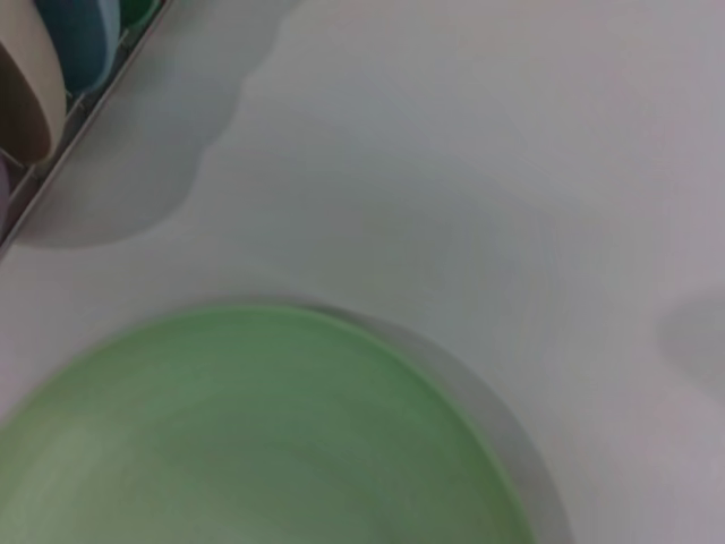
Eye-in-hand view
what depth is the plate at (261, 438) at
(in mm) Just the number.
241
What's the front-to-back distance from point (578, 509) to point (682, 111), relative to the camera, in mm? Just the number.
50
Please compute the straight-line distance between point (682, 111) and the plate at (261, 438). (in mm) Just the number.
202
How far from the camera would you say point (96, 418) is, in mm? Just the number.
252
